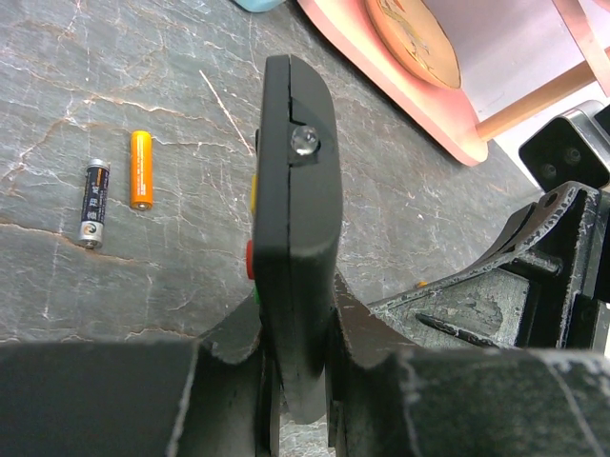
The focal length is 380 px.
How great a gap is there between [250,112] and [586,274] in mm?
226

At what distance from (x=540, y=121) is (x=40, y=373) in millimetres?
858

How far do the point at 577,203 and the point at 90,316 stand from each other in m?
0.209

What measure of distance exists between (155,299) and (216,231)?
54 millimetres

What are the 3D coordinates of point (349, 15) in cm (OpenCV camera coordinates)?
(4.1, -23.0, 39.8)

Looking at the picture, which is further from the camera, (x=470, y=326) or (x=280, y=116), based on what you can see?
(x=470, y=326)

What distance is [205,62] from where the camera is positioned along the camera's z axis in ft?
0.867

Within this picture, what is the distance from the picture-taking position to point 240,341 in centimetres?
8.1

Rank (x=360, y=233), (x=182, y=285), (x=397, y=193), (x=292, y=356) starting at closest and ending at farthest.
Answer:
(x=292, y=356), (x=182, y=285), (x=360, y=233), (x=397, y=193)

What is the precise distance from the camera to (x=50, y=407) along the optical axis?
3.2cm

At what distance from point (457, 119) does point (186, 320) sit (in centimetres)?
47.1

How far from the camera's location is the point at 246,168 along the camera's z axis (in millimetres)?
251

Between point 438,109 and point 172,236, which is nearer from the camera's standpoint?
point 172,236

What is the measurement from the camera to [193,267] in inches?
7.81

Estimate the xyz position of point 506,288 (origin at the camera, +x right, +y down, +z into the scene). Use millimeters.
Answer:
(80, 24, 151)

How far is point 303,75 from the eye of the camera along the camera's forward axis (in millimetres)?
77

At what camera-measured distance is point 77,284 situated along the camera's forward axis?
6.25 inches

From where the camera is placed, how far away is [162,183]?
0.672 feet

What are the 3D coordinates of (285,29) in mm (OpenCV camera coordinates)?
(-24, -192, 356)

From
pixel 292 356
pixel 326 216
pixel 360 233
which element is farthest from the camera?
pixel 360 233

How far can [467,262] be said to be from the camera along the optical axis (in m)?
0.431

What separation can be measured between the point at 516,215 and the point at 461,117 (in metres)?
0.396

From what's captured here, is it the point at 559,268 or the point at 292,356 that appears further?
the point at 559,268
